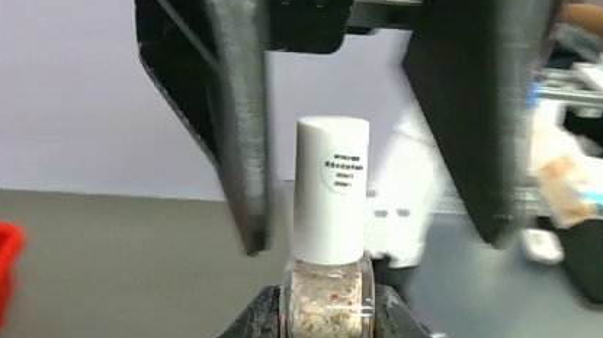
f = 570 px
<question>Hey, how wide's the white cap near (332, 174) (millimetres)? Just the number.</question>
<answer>15</answer>
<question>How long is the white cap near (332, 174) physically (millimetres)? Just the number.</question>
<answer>32</answer>
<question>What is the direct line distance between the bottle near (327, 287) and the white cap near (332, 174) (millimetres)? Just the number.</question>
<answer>24</answer>
